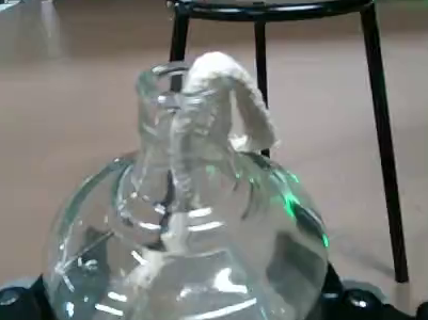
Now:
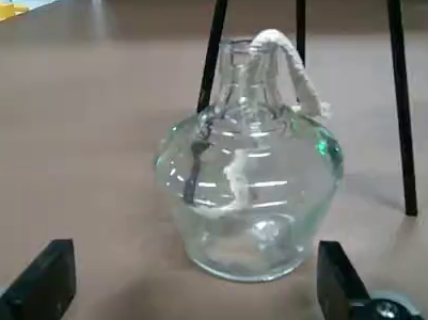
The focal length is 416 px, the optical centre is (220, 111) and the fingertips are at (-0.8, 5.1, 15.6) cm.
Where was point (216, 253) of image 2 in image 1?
out of view
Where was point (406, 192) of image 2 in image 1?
[395, 258]
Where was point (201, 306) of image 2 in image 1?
out of view
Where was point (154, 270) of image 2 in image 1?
out of view
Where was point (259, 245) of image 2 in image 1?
out of view
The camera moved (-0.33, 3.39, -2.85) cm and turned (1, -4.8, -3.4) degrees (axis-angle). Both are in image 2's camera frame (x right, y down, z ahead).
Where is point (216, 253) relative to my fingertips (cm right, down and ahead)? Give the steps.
Same point in image 1: out of view, so can't triangulate
Estimated depth ≈ 16.5 cm
Right of the camera = (x - centre x) × depth / focal length = (216 - 220) × 16.5 / 416 = -0.2 cm
Down from the camera = (y - centre y) × depth / focal length = (253 - 111) × 16.5 / 416 = 5.6 cm
From the fingertips = (right, down, depth) - fingertips = (-0.2, 5.6, 16.5) - (-0.8, 5.1, 15.6) = (0.6, 0.5, 0.9) cm
Between the fingers? maybe
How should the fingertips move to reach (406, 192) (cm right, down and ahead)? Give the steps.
Same point in image 1: (395, 258)
Lens distortion: small
Corrected for the turn = (395, 258) rotated by (-1, 4.8, 3.4) degrees = (429, 284)
Shift in y = 284 - 192 = 92 px
Pixels from centre = 284 - 111 = 173 px
Depth = (focal length × move down - pixels from centre × move ahead) / shift = (416 × 3.39 - 173 × (-2.85)) / 92 = (1410.24 - (-493.05)) / 92 = 1903.29 / 92 = 20.7 cm
Right of the camera = (x - centre x) × depth / focal length = (406 - 220) × 20.7 / 416 = 9.3 cm
Down from the camera = (y - centre y) × depth / focal length = (192 - 111) × 20.7 / 416 = 4.0 cm
From the fingertips = (right, down, depth) - fingertips = (9.3, 4.0, 20.7) - (-0.8, 5.1, 15.6) = (10.1, -1.1, 5.1) cm
Between the fingers? no
